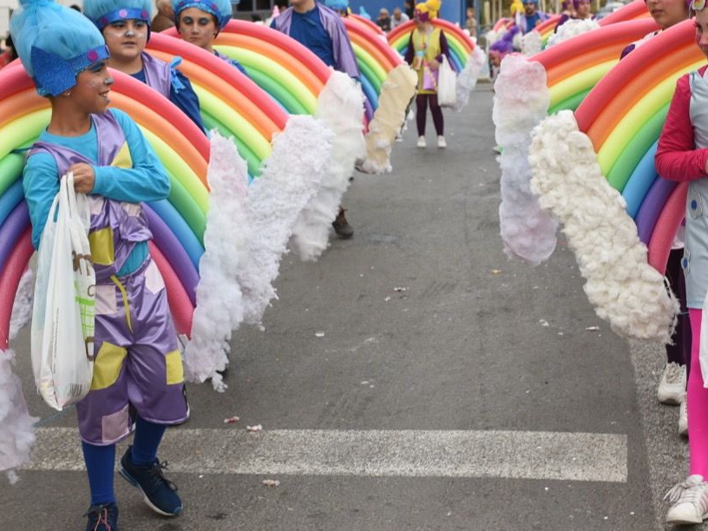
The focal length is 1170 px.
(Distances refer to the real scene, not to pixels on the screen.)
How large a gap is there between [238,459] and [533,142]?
1742mm

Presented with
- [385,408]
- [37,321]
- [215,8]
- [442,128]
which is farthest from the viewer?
[442,128]

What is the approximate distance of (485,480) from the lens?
445 cm

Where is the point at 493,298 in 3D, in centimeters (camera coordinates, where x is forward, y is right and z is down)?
(732, 87, 20)

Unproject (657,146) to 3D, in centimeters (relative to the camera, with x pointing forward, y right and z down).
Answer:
(414, 108, -43)

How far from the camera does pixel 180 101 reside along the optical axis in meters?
5.34

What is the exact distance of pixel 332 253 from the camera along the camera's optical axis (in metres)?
8.79

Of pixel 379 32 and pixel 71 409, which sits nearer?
pixel 71 409

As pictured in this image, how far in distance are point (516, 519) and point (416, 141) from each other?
11956 millimetres

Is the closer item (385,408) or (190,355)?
(190,355)

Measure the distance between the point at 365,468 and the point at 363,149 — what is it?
228 cm

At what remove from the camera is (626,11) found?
19.8 ft

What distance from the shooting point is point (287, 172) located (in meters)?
5.59

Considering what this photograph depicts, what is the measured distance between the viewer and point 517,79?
471cm

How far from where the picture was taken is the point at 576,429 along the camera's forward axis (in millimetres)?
4948

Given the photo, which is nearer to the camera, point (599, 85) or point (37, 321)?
point (37, 321)

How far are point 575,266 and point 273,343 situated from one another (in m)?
2.56

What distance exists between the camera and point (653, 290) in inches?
166

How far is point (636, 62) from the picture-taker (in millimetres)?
4337

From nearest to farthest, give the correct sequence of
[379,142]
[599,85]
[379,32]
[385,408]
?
[599,85], [385,408], [379,142], [379,32]

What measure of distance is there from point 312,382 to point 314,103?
1659mm

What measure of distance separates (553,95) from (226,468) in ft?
6.63

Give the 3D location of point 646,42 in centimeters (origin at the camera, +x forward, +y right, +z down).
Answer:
(436, 110, -84)
